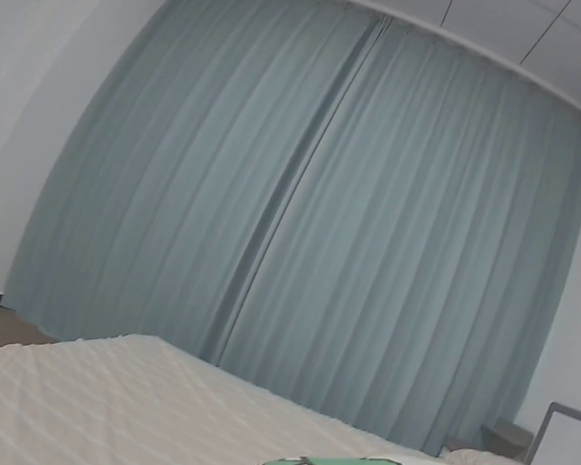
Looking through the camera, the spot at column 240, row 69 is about 220.9 centimeters away.
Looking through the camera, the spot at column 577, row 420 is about 104.9 centimeters away.
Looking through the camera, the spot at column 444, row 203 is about 187.3 centimeters away.
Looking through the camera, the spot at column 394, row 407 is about 160.4 centimeters away.
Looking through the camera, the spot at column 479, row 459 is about 112.1 centimeters away.
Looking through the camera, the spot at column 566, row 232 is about 176.5 centimeters away.
